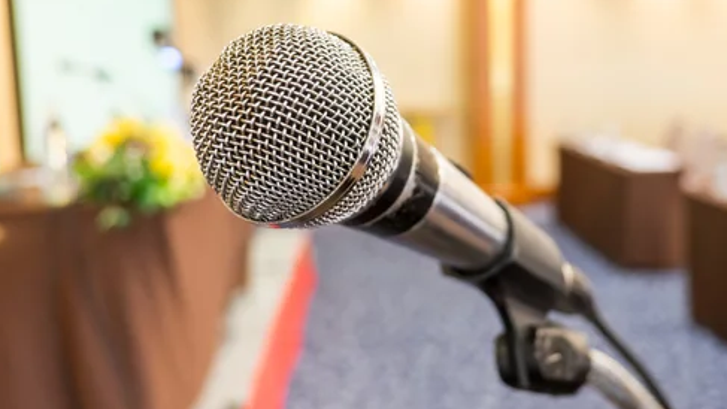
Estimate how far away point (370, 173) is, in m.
0.457
